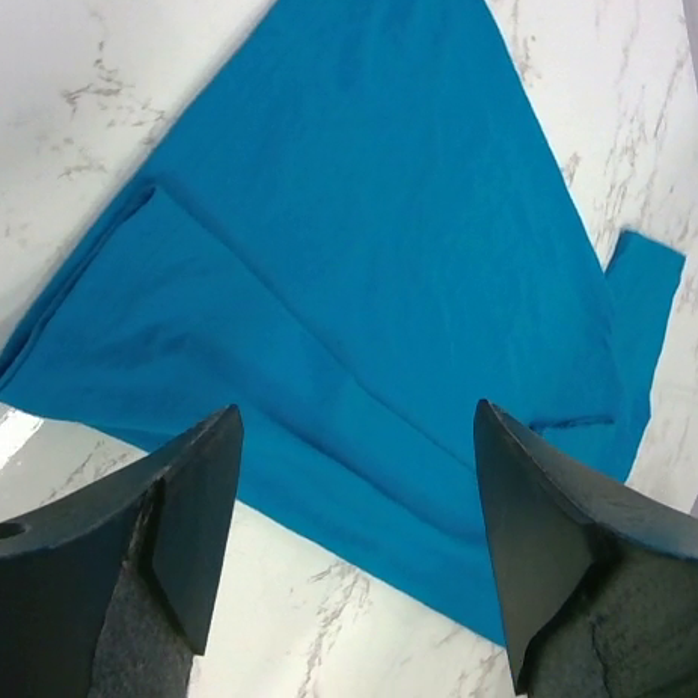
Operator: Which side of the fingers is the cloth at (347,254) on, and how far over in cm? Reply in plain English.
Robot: For the cloth at (347,254): 0.6 cm to the left.
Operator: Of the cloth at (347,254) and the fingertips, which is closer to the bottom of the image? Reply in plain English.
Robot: The fingertips are closer to the bottom edge than the cloth at (347,254).
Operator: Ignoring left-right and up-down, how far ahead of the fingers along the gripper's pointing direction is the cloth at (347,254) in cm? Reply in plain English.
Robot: Estimated 17.6 cm.
